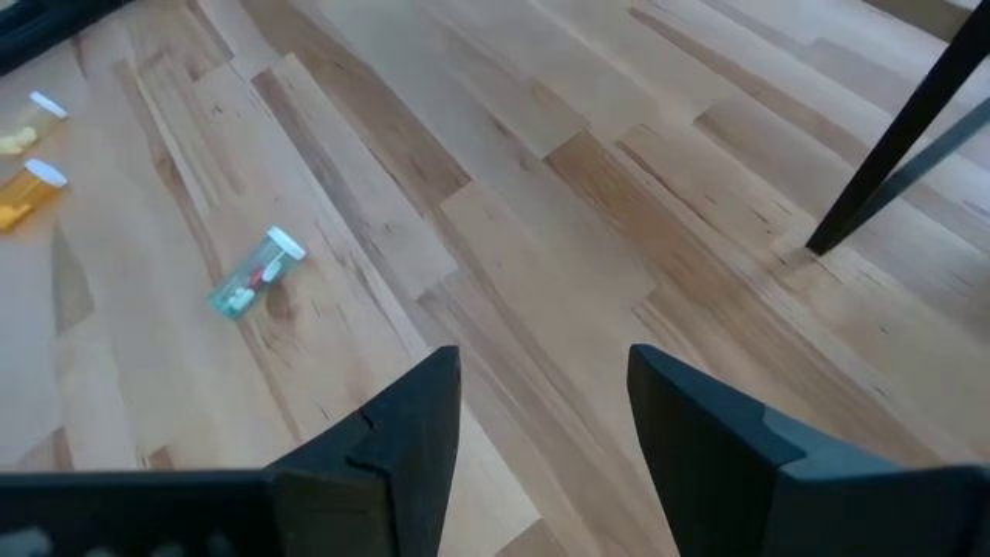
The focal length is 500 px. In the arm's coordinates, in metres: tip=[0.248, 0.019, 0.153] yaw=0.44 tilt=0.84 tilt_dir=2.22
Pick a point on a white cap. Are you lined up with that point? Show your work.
White cap: pixel (290, 246)
Where the gripper would land if lowered straight down: (600, 456)
Offset right in the image ≈ -0.190 m
Offset up in the image ≈ 0.131 m
Image right, in the arm's axes = (cos(yaw), sin(yaw)) = (cos(0.44), sin(0.44)) = (0.905, 0.426)
Image up, in the arm's axes = (-sin(yaw), cos(yaw)) = (-0.426, 0.905)
Move = offset right * image right + offset up * image up = -0.190 * (0.905, 0.426) + 0.131 * (-0.426, 0.905) = (-0.228, 0.038) m
Target = tip + move = (0.248, 0.019) + (-0.228, 0.038) = (0.020, 0.057) m
Length of the move = sqrt((-0.228)^2 + 0.038^2) = 0.231 m
Lined up (within 0.02 m)? 0.231 >= 0.02, so no
